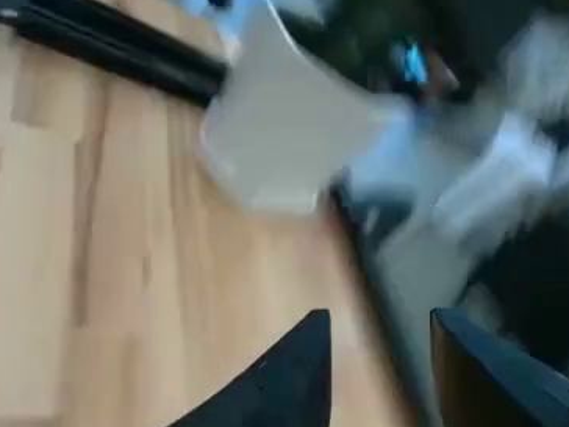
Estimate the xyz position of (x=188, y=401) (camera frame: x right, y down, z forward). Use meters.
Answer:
(-0.055, 0.110, 0.300)

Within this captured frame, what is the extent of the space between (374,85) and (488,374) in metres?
0.354

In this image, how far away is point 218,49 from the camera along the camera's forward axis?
0.610 meters

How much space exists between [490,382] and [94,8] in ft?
1.619

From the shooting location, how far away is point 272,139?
41.0cm

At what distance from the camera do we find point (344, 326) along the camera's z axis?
0.424 meters

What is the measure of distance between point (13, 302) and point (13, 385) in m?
0.047

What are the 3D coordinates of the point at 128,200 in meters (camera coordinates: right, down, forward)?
(-0.109, -0.008, 0.377)

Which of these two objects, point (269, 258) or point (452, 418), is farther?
point (269, 258)

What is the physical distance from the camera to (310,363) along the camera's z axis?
0.077 metres

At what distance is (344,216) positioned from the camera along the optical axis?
522mm

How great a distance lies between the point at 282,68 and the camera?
14.91 inches

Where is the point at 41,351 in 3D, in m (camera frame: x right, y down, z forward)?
(-0.125, 0.072, 0.273)

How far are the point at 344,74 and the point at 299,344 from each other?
340mm

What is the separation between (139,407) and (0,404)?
66mm

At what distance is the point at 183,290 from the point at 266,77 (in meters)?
0.168

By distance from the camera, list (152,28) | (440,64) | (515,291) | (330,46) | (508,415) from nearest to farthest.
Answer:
(508,415) < (440,64) < (330,46) < (152,28) < (515,291)

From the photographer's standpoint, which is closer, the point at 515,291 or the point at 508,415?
the point at 508,415

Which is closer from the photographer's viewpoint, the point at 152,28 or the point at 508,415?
the point at 508,415

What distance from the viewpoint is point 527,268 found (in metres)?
2.354

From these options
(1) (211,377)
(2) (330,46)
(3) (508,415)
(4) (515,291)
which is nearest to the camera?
(3) (508,415)

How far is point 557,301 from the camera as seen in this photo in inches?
88.43

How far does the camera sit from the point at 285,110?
39.2 centimetres
